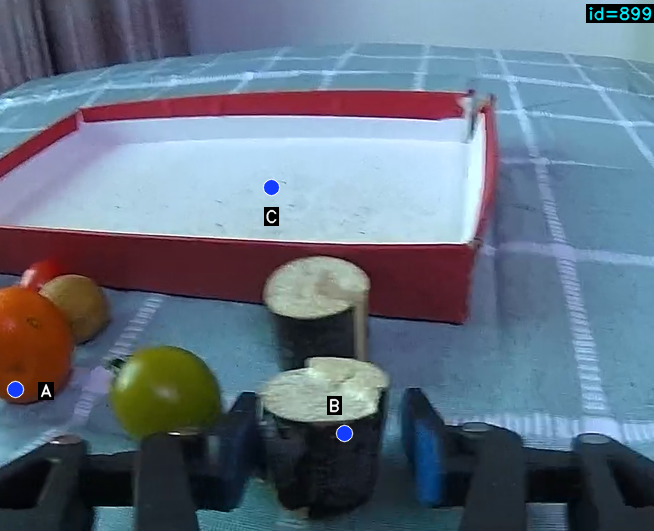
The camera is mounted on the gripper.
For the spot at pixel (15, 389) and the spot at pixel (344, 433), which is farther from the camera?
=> The spot at pixel (15, 389).
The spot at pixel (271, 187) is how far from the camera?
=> Around 312 millimeters.
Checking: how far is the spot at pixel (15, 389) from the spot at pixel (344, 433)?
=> Around 131 millimeters.
